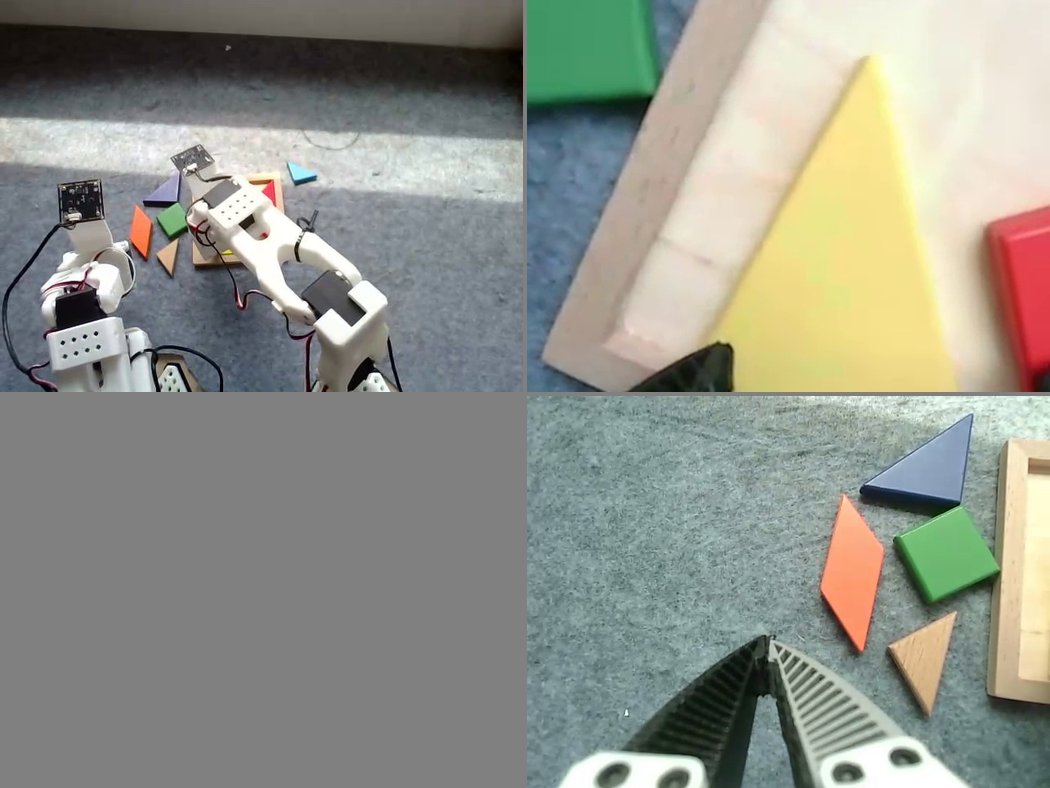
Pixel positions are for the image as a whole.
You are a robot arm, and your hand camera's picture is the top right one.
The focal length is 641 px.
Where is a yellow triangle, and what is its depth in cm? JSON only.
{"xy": [848, 311], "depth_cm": 12.2}
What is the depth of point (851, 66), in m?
0.11
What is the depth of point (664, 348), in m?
0.13
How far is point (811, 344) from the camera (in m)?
0.12
